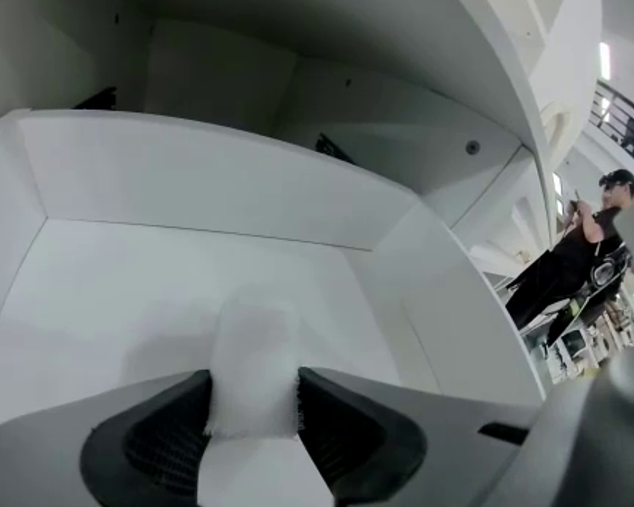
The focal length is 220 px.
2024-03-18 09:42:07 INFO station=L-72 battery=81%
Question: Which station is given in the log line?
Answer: L-72

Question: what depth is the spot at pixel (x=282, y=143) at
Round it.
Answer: 0.14 metres

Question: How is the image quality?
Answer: Slightly blurry, with wide-angle distortion.

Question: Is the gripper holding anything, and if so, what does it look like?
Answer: It has a soft-looking white object between its fingers.

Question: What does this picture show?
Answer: A wrist-camera view of a gripper with black fingers at an open white drawer, with a person in dark clothes and a cap standing off to the right.

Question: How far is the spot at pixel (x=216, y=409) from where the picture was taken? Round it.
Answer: 0.07 metres

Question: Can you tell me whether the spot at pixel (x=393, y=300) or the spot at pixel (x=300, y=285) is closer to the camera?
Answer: the spot at pixel (x=300, y=285)

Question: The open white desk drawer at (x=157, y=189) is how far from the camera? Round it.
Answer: 0.11 metres

